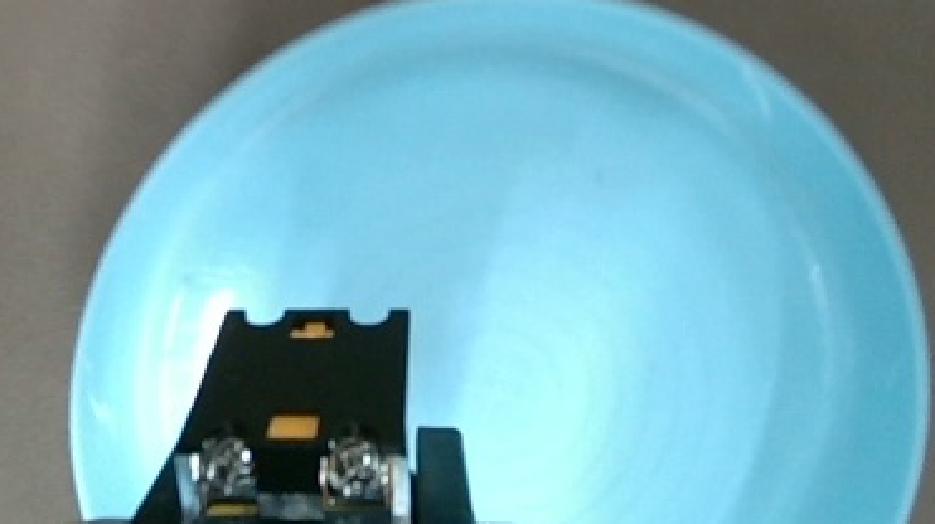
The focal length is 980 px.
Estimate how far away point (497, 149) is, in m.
0.217
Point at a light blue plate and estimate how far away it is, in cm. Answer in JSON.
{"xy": [641, 260], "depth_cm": 22.1}
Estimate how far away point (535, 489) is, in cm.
22.5
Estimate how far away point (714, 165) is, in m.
0.218
